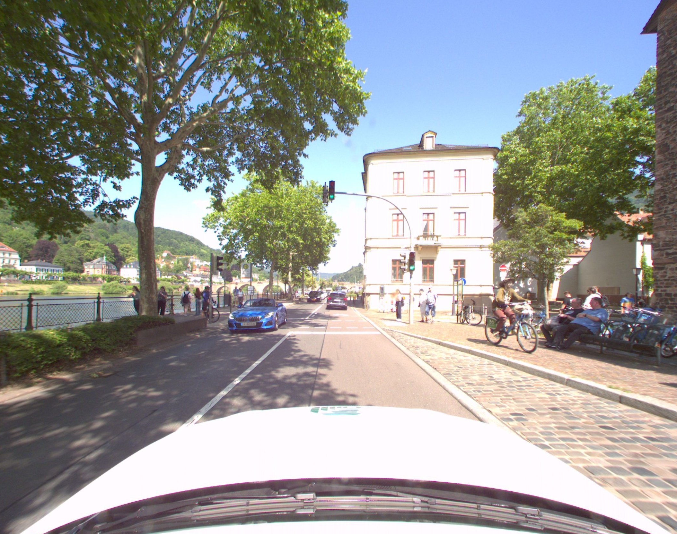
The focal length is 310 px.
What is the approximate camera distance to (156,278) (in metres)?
10.7

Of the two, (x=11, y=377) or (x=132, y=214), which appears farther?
(x=132, y=214)

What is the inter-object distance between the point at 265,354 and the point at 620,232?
50.7 m

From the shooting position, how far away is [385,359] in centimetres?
687

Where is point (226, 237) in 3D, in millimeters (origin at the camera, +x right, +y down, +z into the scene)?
(-11541, -2942, 31991)

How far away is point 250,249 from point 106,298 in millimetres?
21195

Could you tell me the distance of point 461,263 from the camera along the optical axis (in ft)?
91.3

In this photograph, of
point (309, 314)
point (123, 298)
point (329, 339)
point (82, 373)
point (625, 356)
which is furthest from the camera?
point (309, 314)

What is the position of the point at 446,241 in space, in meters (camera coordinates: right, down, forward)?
(9.55, -2.14, 28.01)

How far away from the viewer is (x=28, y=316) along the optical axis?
9.36m

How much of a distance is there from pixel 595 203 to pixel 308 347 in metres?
36.7

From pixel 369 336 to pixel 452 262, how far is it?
19621 millimetres

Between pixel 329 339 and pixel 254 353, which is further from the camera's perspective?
pixel 329 339

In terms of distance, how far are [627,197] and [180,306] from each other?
1583 inches

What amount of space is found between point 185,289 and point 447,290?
68.7 ft

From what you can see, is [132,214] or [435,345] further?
[132,214]

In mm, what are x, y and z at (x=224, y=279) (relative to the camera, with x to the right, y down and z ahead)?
(-9234, 1004, 25076)

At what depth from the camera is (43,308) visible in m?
10.1

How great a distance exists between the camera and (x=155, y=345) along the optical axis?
8.81 m

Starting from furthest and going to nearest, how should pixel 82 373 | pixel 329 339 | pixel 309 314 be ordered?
pixel 309 314
pixel 329 339
pixel 82 373

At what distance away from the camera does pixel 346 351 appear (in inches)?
302

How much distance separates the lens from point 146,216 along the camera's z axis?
1041cm

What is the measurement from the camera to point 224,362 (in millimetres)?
6610
